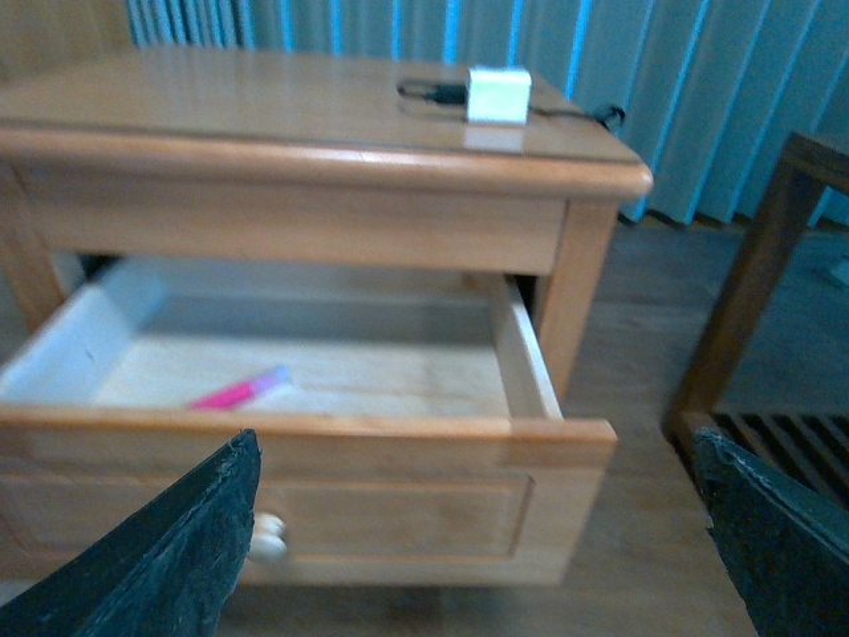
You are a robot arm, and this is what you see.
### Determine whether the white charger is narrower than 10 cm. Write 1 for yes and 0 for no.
1

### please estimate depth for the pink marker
I'd estimate 41.4 cm.

